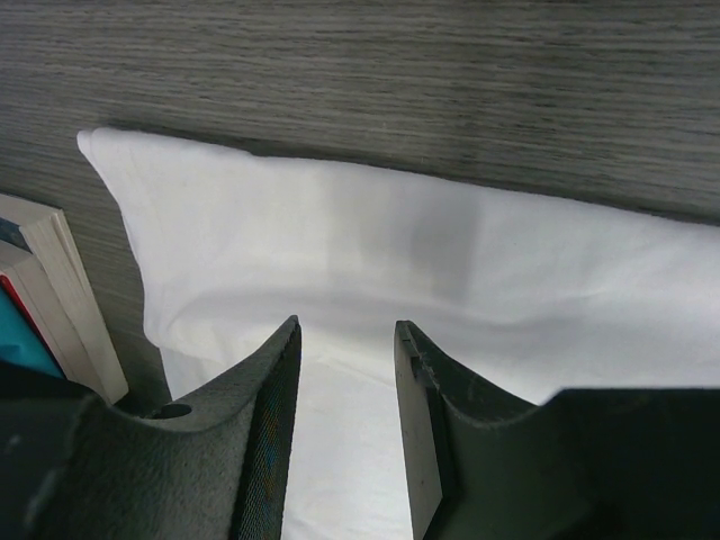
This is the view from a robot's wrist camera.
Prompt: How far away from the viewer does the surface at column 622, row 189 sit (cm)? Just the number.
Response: 12.4

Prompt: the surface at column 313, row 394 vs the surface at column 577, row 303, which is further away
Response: surface at column 313, row 394

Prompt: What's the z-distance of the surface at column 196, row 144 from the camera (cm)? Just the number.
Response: 17.0

